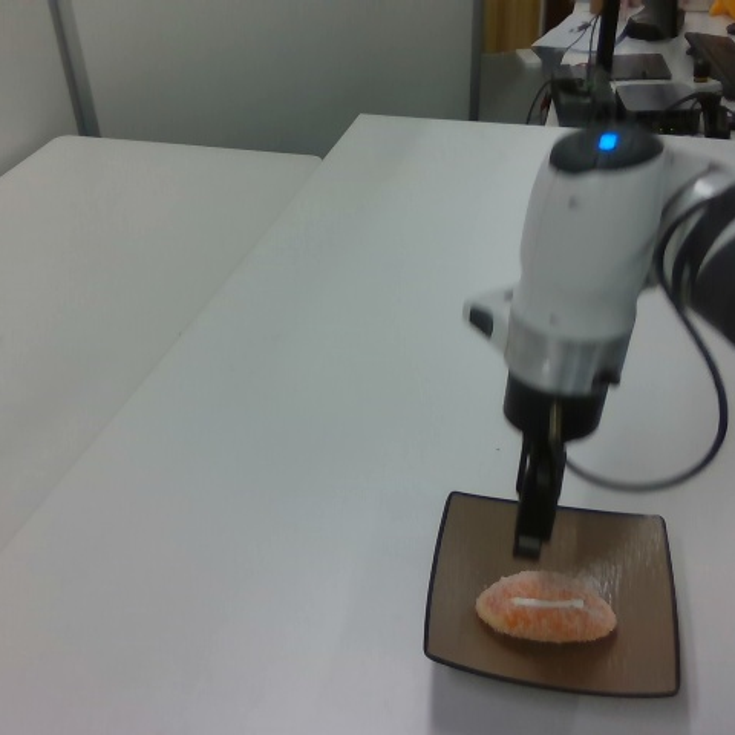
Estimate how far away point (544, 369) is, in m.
0.665
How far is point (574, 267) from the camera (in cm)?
61.1
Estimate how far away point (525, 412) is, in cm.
70.3
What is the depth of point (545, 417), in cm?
69.5
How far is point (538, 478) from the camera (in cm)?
69.9
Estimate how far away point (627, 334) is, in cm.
65.5
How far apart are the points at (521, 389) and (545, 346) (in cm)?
5.4
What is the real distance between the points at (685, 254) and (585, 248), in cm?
7.3
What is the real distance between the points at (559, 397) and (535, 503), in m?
0.082
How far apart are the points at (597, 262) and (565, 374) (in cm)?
9.2
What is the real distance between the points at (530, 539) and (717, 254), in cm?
25.5
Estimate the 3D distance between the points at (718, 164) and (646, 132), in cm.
7.7
